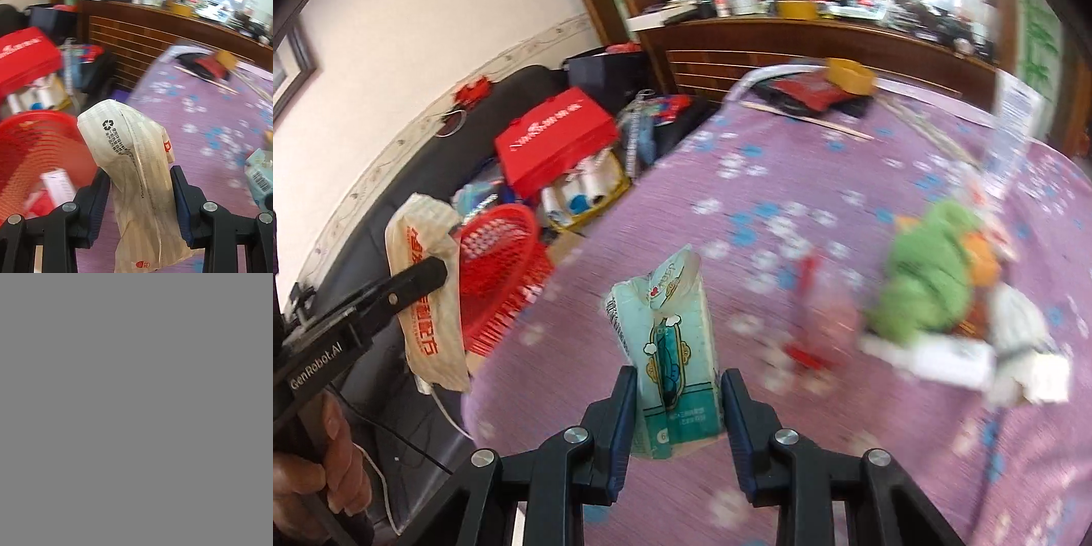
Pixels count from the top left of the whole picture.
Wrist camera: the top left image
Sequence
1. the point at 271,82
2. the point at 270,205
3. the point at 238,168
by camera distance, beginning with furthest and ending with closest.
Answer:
the point at 271,82 → the point at 238,168 → the point at 270,205

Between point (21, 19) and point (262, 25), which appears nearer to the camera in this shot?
point (262, 25)

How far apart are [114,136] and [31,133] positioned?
264 millimetres

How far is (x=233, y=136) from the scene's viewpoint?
0.364 meters

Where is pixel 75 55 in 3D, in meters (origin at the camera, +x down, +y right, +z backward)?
(-0.436, -0.336, -0.928)

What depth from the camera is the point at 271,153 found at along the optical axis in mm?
338

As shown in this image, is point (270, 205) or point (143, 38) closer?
point (270, 205)

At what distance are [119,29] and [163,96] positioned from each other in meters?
0.769

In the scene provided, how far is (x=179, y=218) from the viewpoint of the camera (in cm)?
8.8

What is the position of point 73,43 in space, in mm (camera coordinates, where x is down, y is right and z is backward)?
(-573, -401, -1025)

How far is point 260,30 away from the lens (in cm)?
70.7

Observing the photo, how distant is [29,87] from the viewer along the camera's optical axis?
2.302 ft

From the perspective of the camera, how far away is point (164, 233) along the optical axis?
0.100 m

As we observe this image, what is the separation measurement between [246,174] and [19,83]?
814 millimetres

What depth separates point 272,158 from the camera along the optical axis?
33.0 centimetres

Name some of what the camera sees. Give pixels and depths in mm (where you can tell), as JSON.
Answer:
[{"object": "crumpled beige paper bag", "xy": [138, 178], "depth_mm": 99}, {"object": "wooden counter", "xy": [172, 31], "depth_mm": 845}, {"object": "red mesh basket", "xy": [18, 160]}]

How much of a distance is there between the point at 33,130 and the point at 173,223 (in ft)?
0.946

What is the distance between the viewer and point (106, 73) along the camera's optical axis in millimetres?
1032
